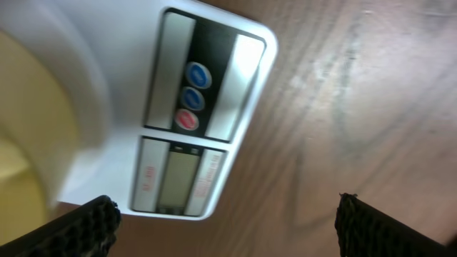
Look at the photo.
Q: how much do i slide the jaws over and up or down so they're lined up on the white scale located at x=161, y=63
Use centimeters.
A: left: 3.5 cm, up: 5.0 cm
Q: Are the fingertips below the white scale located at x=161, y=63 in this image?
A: yes
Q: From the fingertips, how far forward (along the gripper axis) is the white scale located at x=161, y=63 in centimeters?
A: approximately 5.1 cm
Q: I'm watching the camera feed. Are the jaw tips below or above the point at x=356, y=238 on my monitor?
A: above
